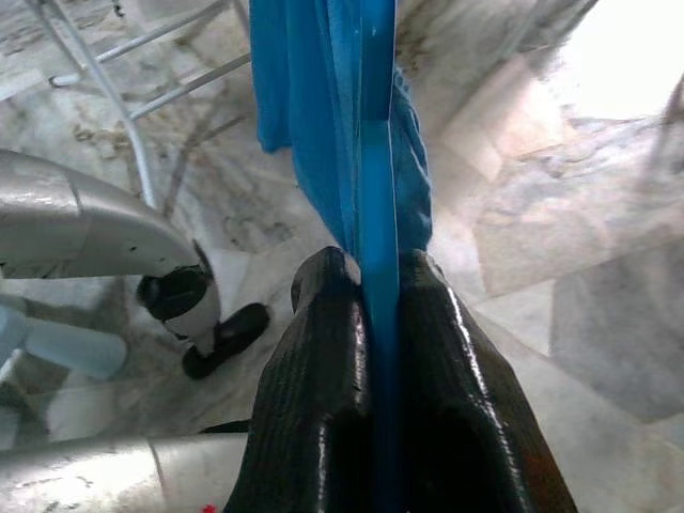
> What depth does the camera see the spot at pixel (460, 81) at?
The spot at pixel (460, 81) appears at a camera distance of 109.1 centimeters.
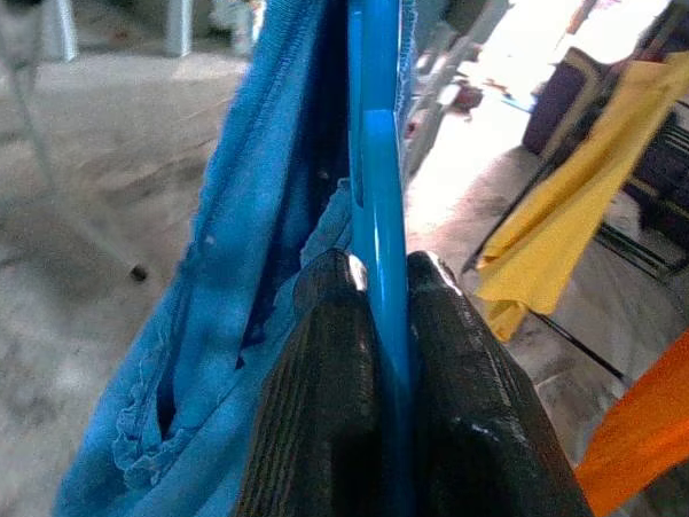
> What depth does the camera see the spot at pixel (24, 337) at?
The spot at pixel (24, 337) appears at a camera distance of 83.5 centimeters.
